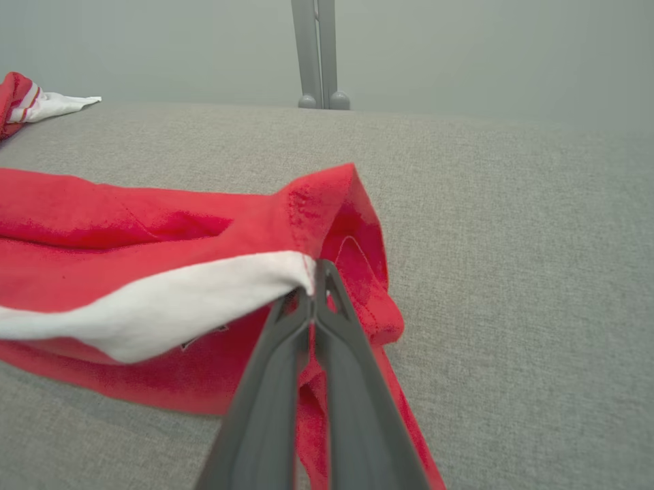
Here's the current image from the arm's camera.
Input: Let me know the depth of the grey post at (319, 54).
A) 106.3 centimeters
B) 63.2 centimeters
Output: B
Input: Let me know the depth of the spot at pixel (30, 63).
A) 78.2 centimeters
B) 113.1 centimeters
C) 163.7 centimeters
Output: A
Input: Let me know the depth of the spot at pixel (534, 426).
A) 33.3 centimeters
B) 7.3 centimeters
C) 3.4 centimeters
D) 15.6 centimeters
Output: D
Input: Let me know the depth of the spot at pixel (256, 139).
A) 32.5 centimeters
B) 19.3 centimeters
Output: A
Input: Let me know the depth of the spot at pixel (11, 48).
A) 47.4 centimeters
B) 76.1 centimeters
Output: B
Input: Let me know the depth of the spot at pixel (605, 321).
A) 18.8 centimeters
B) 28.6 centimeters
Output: A
